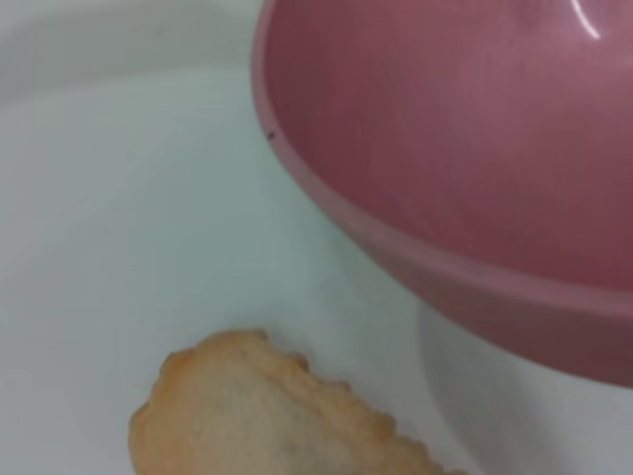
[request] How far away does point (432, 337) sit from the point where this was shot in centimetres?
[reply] 23
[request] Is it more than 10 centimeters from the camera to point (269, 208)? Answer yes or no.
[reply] yes
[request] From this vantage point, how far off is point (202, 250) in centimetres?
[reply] 24
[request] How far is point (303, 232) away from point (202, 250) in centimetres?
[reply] 4
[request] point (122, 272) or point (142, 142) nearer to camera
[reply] point (122, 272)
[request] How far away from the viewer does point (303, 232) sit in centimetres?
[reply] 25
